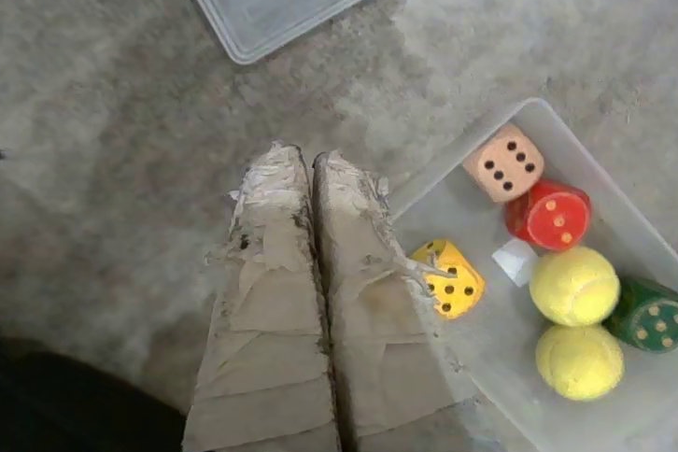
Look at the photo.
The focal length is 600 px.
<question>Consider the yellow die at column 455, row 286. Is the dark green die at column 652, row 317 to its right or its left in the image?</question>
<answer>Right</answer>
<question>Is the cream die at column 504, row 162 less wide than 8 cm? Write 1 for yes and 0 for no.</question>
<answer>1</answer>
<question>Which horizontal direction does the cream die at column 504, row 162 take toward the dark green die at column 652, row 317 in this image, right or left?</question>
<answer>Right</answer>
